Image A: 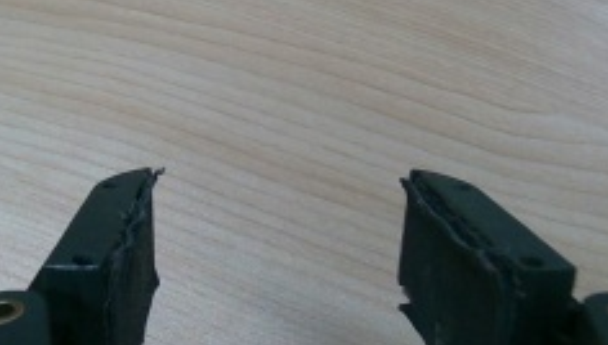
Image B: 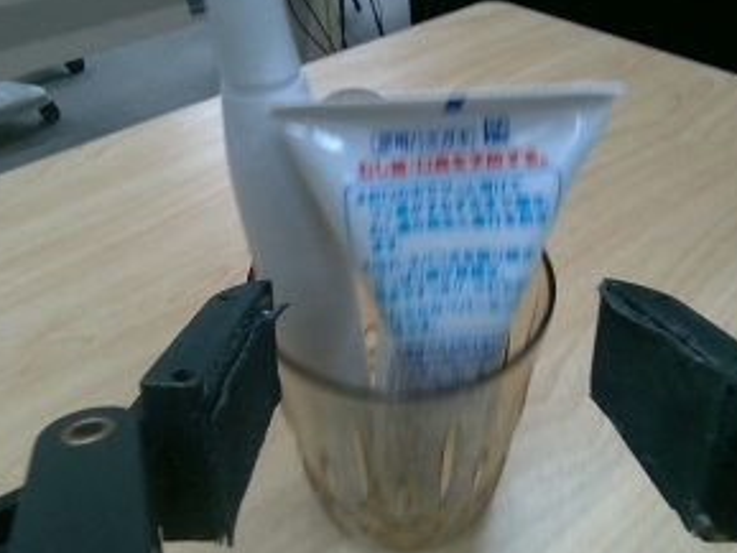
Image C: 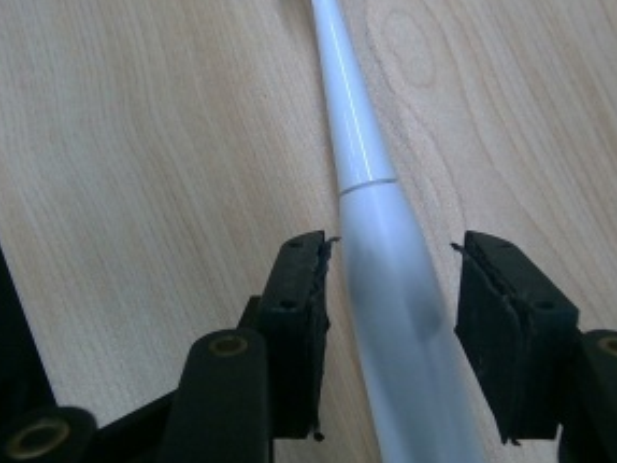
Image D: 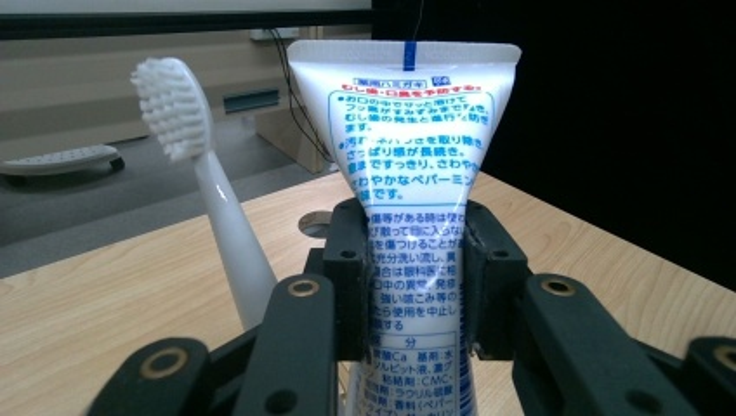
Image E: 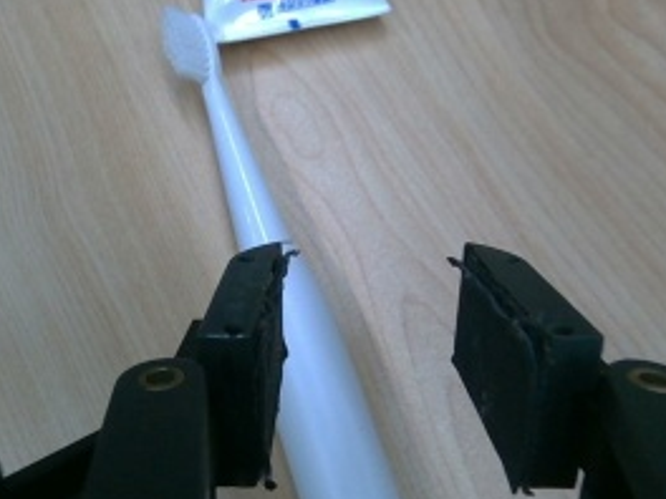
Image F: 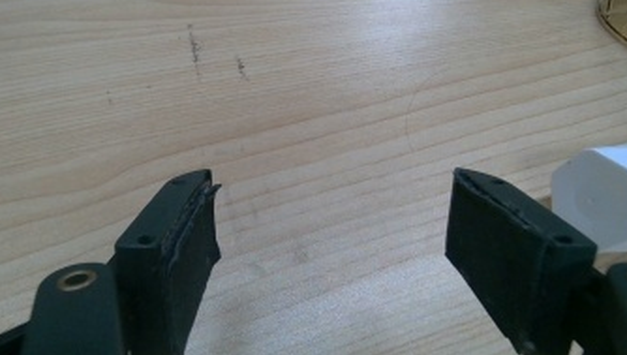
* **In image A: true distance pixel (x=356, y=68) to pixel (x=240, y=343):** 0.099 m
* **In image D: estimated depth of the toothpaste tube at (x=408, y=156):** 0.090 m
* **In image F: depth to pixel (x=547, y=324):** 0.075 m
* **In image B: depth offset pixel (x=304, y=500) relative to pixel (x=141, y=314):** -0.073 m
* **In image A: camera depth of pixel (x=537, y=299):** 0.073 m
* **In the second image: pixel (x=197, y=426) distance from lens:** 0.070 m
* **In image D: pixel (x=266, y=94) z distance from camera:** 1.369 m
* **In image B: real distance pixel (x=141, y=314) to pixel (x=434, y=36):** 0.382 m
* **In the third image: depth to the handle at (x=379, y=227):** 0.098 m
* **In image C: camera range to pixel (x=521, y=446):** 0.124 m
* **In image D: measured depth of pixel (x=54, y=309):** 0.286 m
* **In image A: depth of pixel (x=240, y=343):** 0.134 m
